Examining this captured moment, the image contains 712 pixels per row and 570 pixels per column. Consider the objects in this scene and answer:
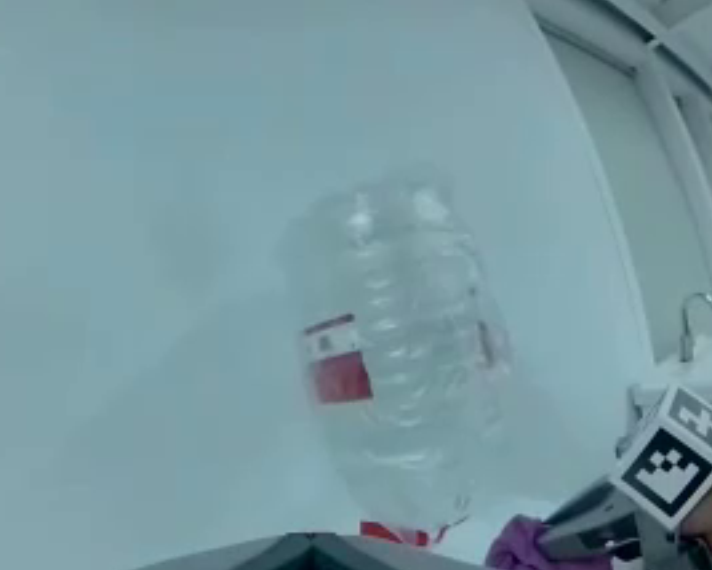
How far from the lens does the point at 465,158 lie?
104.5cm

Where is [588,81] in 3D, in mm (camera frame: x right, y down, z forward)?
(1170, -1031, 1831)

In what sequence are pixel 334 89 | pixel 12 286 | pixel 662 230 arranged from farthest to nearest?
1. pixel 662 230
2. pixel 334 89
3. pixel 12 286

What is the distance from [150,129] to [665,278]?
7.750 ft

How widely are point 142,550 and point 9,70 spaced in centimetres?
93.7

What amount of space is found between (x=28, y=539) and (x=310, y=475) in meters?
0.53

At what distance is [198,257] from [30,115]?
0.42 meters

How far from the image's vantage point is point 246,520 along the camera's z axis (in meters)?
0.64

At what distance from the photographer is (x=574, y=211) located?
4.120 ft

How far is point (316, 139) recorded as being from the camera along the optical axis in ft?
2.77

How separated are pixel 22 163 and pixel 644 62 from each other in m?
3.30

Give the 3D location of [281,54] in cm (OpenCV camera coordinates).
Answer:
(-15.6, -52.2, 84.1)

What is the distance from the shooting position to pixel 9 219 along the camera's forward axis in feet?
1.78

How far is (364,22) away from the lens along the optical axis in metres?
0.97

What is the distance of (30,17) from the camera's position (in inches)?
23.33

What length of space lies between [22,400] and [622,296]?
1727 millimetres

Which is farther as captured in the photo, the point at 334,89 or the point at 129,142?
the point at 334,89

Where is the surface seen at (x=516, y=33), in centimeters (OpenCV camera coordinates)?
(57.8, -89.6, 130.4)

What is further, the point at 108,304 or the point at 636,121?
the point at 636,121

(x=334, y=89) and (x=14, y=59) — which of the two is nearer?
(x=14, y=59)

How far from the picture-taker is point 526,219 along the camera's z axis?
1123 mm

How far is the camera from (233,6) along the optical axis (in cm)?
80.8

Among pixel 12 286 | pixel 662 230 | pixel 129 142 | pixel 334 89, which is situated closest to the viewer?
pixel 12 286
